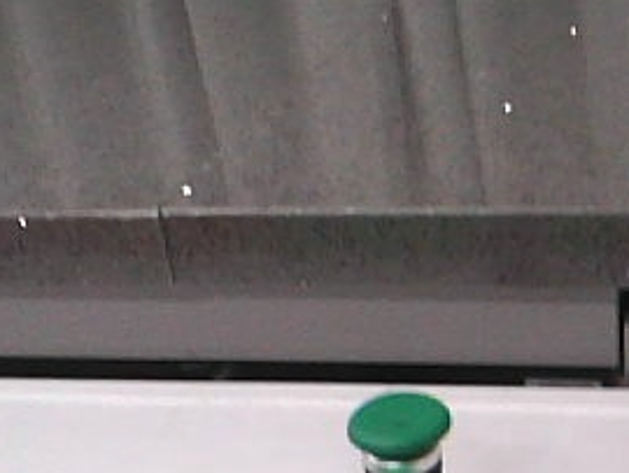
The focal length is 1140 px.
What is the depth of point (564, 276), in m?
0.542
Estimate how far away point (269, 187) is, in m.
0.587
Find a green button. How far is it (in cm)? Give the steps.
Pixel: (399, 425)
Endpoints: (348, 426), (448, 426)
Apparent span = 448 - 348 = 100 px
Actual span ≈ 3.6 cm
Depth = focal length * actual span / apparent span = 1140 * 3.6 / 100 = 41.0 cm
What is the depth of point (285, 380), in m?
0.618
